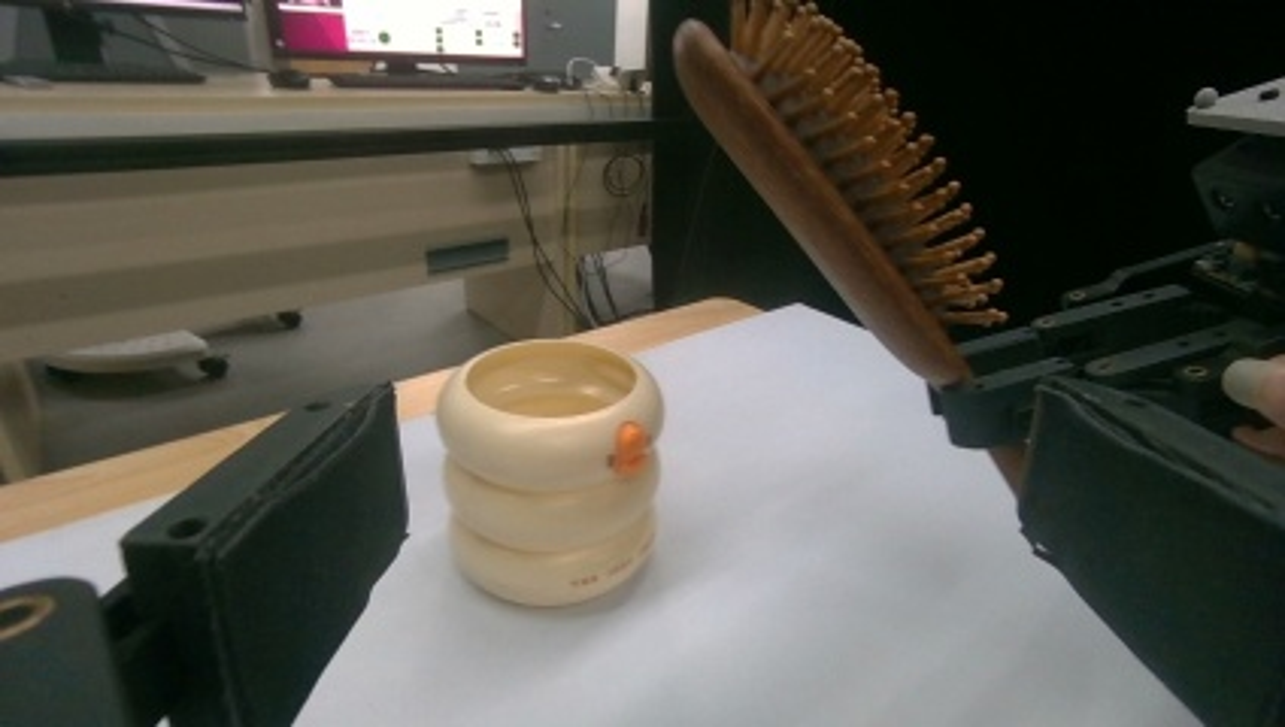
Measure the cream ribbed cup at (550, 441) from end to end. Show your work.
True size ≈ 12.6 cm
Endpoints: (550, 340), (550, 604)
Apparent size = 604 - 340 = 264 px
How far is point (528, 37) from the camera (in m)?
1.750
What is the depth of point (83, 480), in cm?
40.1
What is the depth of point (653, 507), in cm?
33.1
